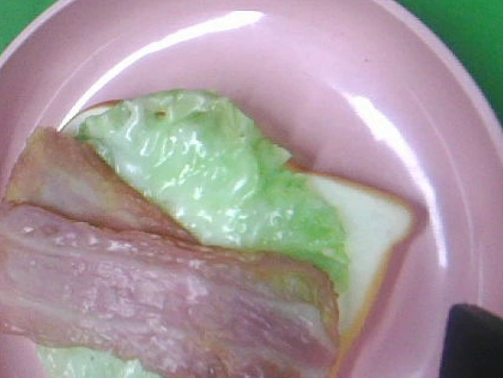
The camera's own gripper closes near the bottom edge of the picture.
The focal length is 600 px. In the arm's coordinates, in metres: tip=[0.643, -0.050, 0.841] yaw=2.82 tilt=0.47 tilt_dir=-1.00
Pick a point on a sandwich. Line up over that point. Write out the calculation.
Sandwich: at (218, 177)
Going straight down, the gripper lands at: (283, 291)
Error right in the picture ≈ -0.026 m
Error up in the picture ≈ 0.034 m
Picture right, in the arm's axes = (cos(yaw), sin(yaw)) = (cos(2.82), sin(2.82)) = (-0.949, 0.316)
Picture up, in the arm's axes = (-sin(yaw), cos(yaw)) = (-0.316, -0.949)
Move = error right × picture right + error up × picture up = -0.026 × (-0.949, 0.316) + 0.034 × (-0.316, -0.949) = (0.014, -0.040) m
New position = tip + move = (0.643, -0.050) + (0.014, -0.040) = (0.657, -0.090) m
Distance to move = √(0.014² + (-0.040)²) = 0.042 m
Lined up before moving (within 0.02 m)? 0.042 ≥ 0.02, so no
